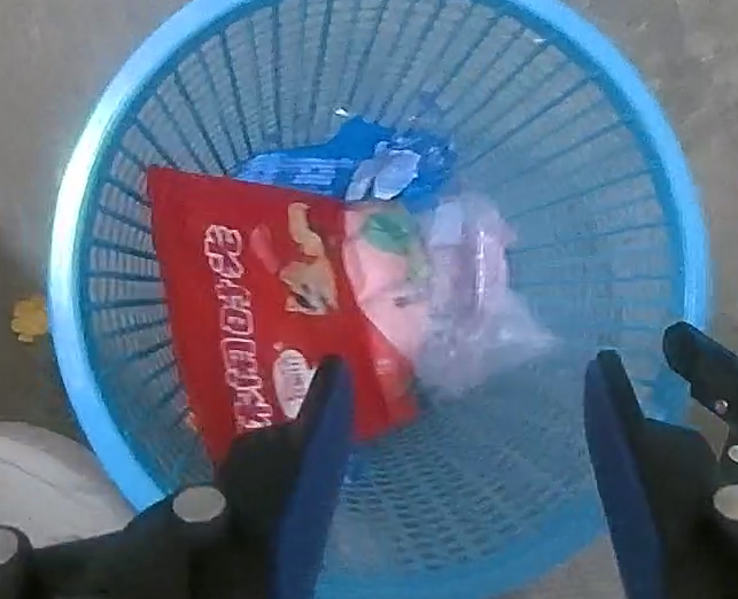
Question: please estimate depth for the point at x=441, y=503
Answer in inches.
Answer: 12.4

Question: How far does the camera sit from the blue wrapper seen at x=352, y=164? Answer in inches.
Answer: 14.4

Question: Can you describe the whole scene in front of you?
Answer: I'm looking down into a round blue basket standing on a grey floor. Inside are a red printed packet, a crumpled blue wrapper and some clear plastic. The dark fingers of my gripper are open over the near side of the basket.

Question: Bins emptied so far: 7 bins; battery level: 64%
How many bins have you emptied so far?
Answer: I have emptied 7 bins so far.

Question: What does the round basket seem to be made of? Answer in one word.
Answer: Plastic

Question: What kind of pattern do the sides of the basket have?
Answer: The sides have narrow slots separated by thin ribs.

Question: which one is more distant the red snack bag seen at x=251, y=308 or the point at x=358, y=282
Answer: point at x=358, y=282

